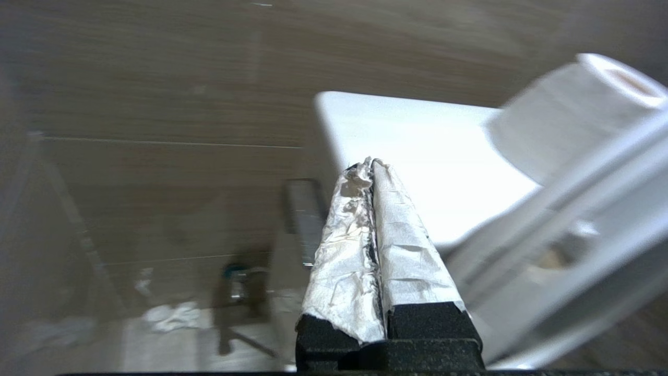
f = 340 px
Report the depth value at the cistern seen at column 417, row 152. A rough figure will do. 29 centimeters from the camera.
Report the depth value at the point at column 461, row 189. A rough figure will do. 27 centimeters from the camera.
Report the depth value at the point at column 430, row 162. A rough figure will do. 28 centimeters from the camera.
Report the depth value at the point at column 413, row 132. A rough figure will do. 32 centimeters from the camera.
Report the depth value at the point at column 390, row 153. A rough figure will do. 28 centimeters from the camera.
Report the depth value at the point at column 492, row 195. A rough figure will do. 28 centimeters from the camera.
